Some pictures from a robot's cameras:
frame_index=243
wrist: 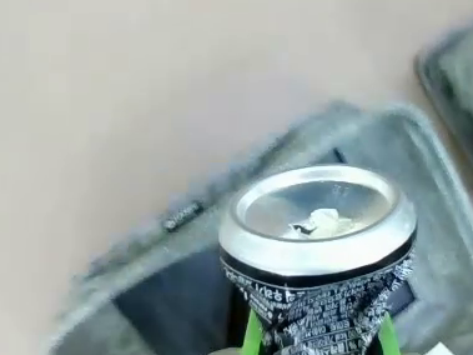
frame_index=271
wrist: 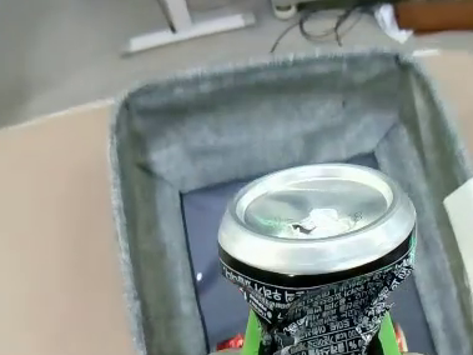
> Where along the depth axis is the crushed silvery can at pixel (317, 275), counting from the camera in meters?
It's roughly 0.101 meters from the lens.
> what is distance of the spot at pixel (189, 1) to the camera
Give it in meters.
It's 1.647 meters away.
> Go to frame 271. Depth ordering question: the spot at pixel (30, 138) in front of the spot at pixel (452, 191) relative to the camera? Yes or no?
No
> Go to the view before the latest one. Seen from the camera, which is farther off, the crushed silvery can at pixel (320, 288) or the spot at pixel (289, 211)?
The spot at pixel (289, 211) is more distant.
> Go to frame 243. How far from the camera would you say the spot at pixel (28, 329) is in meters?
I'd say 0.353 meters.
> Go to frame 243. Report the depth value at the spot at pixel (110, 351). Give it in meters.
Estimated at 0.322 meters.
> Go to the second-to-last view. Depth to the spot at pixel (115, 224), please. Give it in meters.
About 0.356 meters.
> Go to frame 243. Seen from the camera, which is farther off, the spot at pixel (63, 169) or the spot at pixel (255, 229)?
The spot at pixel (63, 169) lies farther out.
